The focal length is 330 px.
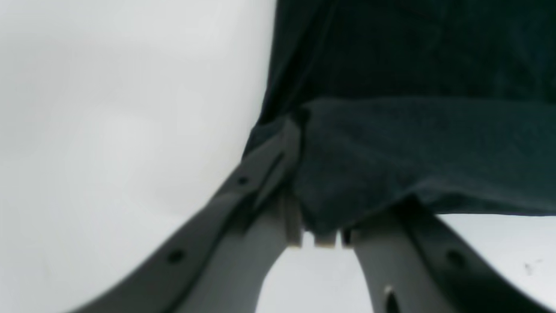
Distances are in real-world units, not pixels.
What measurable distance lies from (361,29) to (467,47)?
68mm

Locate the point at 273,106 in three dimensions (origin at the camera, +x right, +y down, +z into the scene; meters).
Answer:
(-0.002, -0.026, 0.172)

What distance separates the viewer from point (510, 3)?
172 millimetres

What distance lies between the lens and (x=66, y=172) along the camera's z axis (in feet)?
0.578

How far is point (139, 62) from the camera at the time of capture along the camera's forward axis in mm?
168

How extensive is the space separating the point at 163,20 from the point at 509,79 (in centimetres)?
19.9

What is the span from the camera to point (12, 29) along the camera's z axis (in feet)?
0.526

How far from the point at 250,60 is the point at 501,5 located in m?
0.147

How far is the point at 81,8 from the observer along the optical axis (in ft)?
0.529

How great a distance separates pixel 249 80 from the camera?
17.5cm

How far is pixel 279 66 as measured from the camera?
6.51 inches

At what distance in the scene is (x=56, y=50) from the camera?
0.164 meters

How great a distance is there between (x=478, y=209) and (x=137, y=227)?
0.214 meters

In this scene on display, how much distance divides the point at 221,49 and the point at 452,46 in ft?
0.419

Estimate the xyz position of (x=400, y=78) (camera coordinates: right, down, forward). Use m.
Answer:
(0.068, -0.043, 0.173)

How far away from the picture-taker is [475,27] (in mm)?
173

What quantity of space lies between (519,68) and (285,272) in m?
0.192

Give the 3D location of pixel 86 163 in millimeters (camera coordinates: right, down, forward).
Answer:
(-94, 3, 176)
